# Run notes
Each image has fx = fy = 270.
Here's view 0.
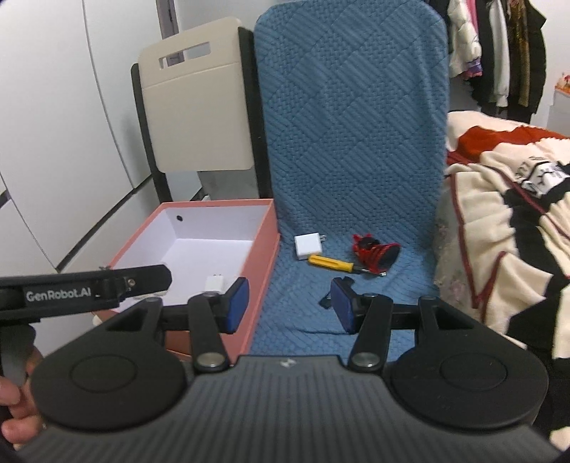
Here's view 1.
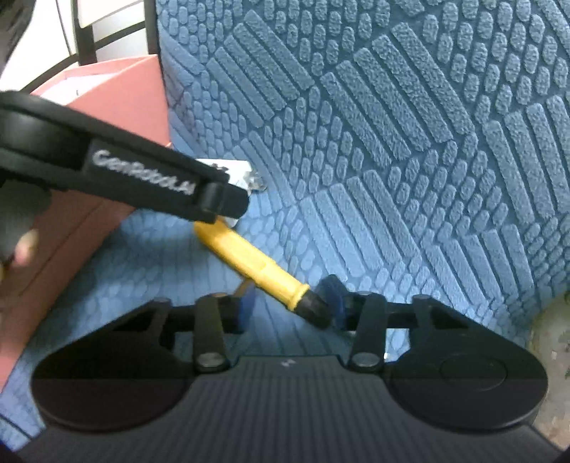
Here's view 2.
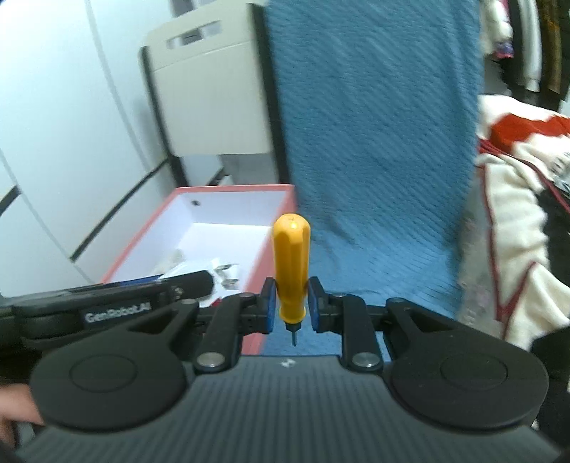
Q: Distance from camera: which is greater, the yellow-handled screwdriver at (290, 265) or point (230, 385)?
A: The yellow-handled screwdriver at (290, 265)
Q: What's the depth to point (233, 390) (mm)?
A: 46 millimetres
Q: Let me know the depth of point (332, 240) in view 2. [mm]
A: 558 millimetres
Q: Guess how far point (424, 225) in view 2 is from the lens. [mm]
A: 495 millimetres
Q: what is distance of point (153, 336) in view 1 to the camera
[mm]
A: 63 millimetres
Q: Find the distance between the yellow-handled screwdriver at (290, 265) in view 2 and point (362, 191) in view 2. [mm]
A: 422 millimetres
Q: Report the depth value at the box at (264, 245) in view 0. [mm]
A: 510 millimetres
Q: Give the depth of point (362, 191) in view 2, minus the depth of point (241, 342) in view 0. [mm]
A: 125 millimetres
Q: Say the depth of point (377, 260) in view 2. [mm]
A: 507 millimetres
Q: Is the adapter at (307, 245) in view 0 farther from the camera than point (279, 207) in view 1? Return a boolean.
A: True
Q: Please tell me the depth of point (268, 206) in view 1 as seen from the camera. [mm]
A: 177 millimetres
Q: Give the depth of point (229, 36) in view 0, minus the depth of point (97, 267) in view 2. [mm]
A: -132 millimetres
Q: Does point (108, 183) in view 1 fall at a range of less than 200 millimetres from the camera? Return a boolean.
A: True
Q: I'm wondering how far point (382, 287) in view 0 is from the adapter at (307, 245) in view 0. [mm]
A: 188 millimetres
